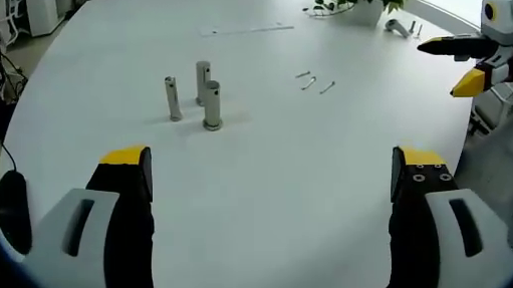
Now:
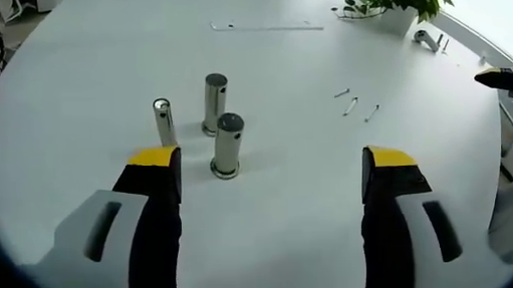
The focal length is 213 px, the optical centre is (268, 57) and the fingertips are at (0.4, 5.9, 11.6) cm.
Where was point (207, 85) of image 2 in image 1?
[197, 69]
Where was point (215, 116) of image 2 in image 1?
[204, 90]
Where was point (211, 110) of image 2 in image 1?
[201, 85]
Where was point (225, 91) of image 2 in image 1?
[209, 71]
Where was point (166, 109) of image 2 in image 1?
[173, 82]
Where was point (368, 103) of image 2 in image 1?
[326, 81]
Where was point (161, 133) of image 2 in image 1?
[170, 104]
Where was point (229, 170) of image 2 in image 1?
[216, 123]
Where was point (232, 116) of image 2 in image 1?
[213, 82]
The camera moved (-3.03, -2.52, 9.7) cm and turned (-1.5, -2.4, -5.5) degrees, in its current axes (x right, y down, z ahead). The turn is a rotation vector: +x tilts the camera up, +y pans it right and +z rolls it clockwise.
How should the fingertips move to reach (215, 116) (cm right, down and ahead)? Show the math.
In image 1: (204, 90)
Lens distortion: small
Without the rotation = (204, 90) rotated by (1.5, 2.4, 5.5) degrees = (211, 78)
Shift in y = 78 - 116 = -38 px
Pixels from centre = 78 - 57 = 21 px
Depth = (focal length * move down - pixels from centre * move ahead) / shift = (213 * (-2.52) - 21 * 9.7) / (-38) = (-536.76 - 203.7) / (-38) = -740.46 / (-38) = 19.5 cm
Right of the camera ≈ -5.1 cm
Down from the camera ≈ 5.8 cm
Offset = (right, down, depth) - fingertips = (-5.1, 5.8, 19.5) - (0.4, 5.9, 11.6) = (-5.5, -0.1, 7.9) cm
Would the fingertips close on that exact spot? no
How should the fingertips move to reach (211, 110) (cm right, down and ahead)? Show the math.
In image 1: (201, 85)
Lens distortion: small
Without the rotation = (201, 85) rotated by (1.5, 2.4, 5.5) degrees = (209, 73)
Shift in y = 73 - 110 = -37 px
Pixels from centre = 73 - 57 = 16 px
Depth = (focal length * move down - pixels from centre * move ahead) / shift = (213 * (-2.52) - 16 * 9.7) / (-37) = (-536.76 - 155.2) / (-37) = -691.96 / (-37) = 18.7 cm
Right of the camera ≈ -5.2 cm
Down from the camera ≈ 4.9 cm
Offset = (right, down, depth) - fingertips = (-5.2, 4.9, 18.7) - (0.4, 5.9, 11.6) = (-5.6, -1.0, 7.1) cm
Would the fingertips close on that exact spot? no
